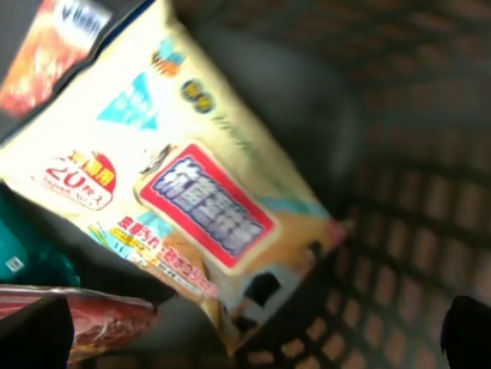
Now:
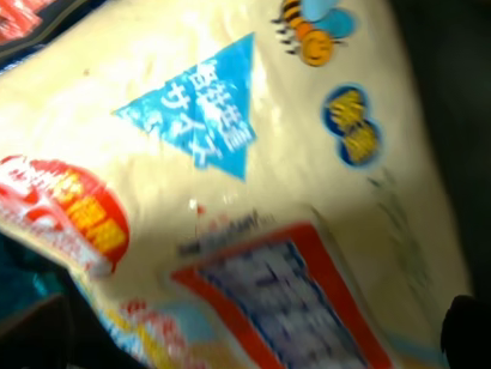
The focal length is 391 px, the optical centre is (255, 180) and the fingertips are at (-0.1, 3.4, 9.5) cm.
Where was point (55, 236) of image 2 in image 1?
[79, 188]
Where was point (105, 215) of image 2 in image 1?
[102, 166]
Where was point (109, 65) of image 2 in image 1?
[88, 98]
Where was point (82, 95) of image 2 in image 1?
[79, 114]
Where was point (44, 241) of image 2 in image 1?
[73, 195]
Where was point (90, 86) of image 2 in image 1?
[81, 110]
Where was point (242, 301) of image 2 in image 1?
[179, 202]
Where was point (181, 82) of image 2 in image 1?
[121, 97]
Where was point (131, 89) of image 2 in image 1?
[101, 106]
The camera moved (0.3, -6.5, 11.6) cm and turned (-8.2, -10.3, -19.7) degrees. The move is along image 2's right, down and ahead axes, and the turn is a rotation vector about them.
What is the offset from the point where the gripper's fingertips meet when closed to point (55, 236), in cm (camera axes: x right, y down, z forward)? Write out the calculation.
Same point in image 1: (79, 188)
Lens distortion: small
Corrected for the turn = (79, 188) rotated by (8.2, 10.3, 19.7) degrees = (171, 88)
Parallax in y = 88 - 236 = -148 px
Pixels from centre = 88 - 180 = -92 px
Depth = (focal length × move down - pixels from centre × move ahead) / parallax = (391 × (-6.5) - (-92) × 11.6) / (-148) = (-2541.5 - (-1067.2)) / (-148) = -1474.3 / (-148) = 10.0 cm
Right of the camera = (x - centre x) × depth / focal length = (55 - 255) × 10.0 / 391 = -5.1 cm
Down from the camera = (y - centre y) × depth / focal length = (236 - 180) × 10.0 / 391 = 1.4 cm
Offset = (right, down, depth) - fingertips = (-5.1, 1.4, 10.0) - (-0.1, 3.4, 9.5) = (-5.0, -2.0, 0.5) cm
If I closed now, would that point be between the fingertips? no
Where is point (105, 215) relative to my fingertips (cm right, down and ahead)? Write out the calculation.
Same point in image 1: (102, 166)
Lens distortion: small
Corrected for the turn = (102, 166) rotated by (8.2, 10.3, 19.7) degrees = (197, 74)
Parallax in y = 74 - 215 = -141 px
Pixels from centre = 74 - 180 = -106 px
Depth = (focal length × move down - pixels from centre × move ahead) / parallax = (391 × (-6.5) - (-106) × 11.6) / (-141) = (-2541.5 - (-1229.6)) / (-141) = -1311.9 / (-141) = 9.3 cm
Right of the camera = (x - centre x) × depth / focal length = (105 - 255) × 9.3 / 391 = -3.6 cm
Down from the camera = (y - centre y) × depth / focal length = (215 - 180) × 9.3 / 391 = 0.8 cm
Offset = (right, down, depth) - fingertips = (-3.6, 0.8, 9.3) - (-0.1, 3.4, 9.5) = (-3.5, -2.6, -0.2) cm
If I closed now, would that point be between the fingertips? no
